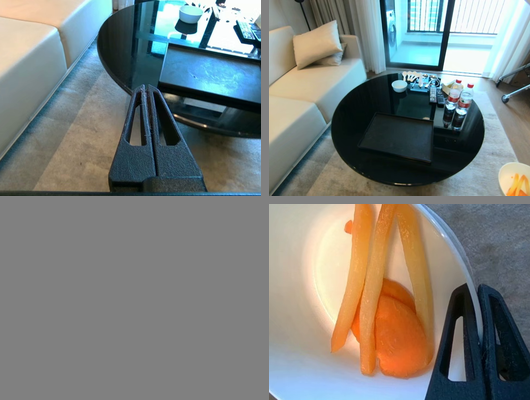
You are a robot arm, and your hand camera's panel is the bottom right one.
Q: How far does the camera sit from the scraps at (386, 310)? A rough figure will do.
A: approximately 15 cm
Q: For this image, is the camera closer to the surface at (393, 221) or not, when compared with the dish at (280, 319)?
A: yes
Q: Depth estimate for the surface at (514, 250), please. A rough figure will do.
A: approximately 68 cm
Q: Determine whether the surface at (401, 358) is located at a distance greater than 9 cm from the camera.
A: yes
